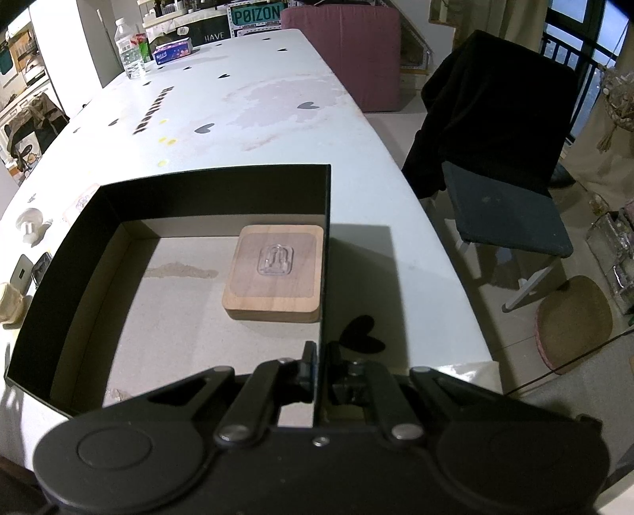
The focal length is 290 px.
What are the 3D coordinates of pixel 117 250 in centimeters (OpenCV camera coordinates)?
(-18.6, -2.3, 22.1)

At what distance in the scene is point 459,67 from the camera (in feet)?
2.04

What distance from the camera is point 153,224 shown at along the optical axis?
0.23 metres

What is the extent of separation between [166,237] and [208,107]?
28.7 cm

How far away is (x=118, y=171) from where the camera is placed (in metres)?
0.32

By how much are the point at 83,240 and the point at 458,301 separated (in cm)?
29.4

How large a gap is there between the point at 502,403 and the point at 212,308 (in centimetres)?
18.7

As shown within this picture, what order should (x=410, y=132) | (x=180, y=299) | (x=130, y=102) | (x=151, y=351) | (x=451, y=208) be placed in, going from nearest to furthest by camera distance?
(x=151, y=351), (x=180, y=299), (x=130, y=102), (x=451, y=208), (x=410, y=132)

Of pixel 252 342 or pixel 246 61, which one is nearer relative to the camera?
pixel 252 342

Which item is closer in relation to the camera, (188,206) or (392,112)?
(188,206)

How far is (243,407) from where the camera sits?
6.4 cm

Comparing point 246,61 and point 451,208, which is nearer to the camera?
point 246,61

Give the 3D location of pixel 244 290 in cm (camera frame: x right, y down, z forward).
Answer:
(-5.2, 1.0, 18.9)

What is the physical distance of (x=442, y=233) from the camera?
1191 millimetres

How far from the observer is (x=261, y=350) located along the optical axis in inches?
7.19

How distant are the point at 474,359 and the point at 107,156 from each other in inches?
20.87

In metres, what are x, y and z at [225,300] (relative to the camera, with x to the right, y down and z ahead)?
(-0.064, 0.016, 0.186)

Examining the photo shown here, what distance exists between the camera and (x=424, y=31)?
1.43m

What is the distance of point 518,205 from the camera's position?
0.71 meters

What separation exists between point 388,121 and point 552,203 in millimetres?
1268

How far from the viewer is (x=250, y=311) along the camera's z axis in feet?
0.60

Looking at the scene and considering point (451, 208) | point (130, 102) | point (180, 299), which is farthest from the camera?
point (451, 208)

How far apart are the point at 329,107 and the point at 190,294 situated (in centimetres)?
31.8
